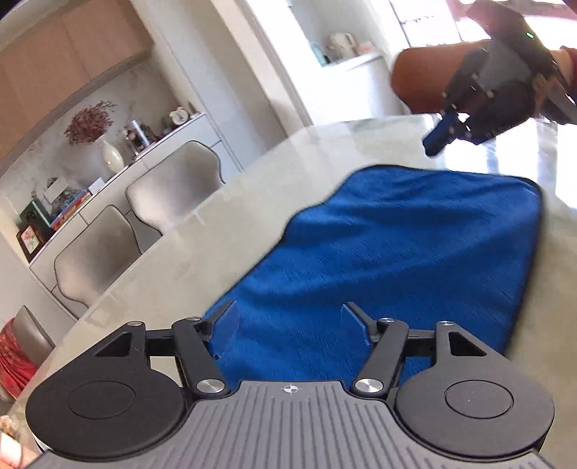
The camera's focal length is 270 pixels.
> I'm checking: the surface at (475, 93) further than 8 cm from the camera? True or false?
true
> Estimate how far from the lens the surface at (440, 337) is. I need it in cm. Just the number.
7.7
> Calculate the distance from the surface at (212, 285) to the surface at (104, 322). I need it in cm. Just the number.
29.4
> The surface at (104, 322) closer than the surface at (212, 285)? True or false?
false
